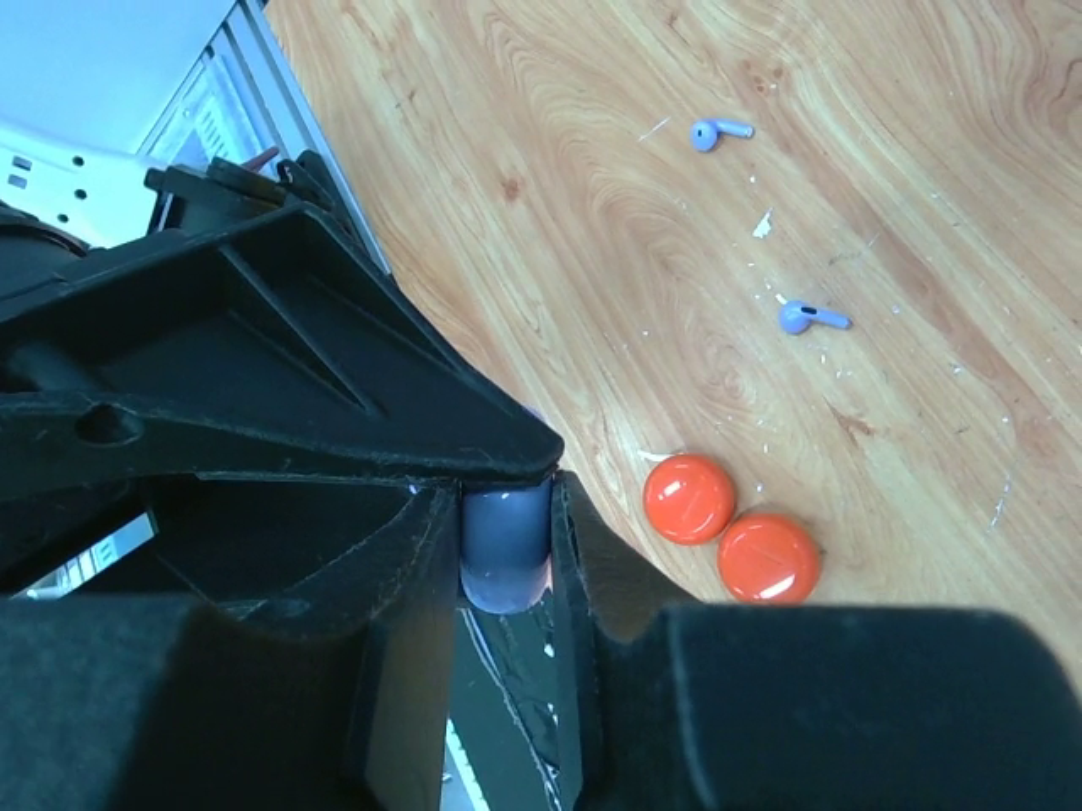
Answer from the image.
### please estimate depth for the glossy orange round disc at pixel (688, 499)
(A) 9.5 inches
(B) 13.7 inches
B

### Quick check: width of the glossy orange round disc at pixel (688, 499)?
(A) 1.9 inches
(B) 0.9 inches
A

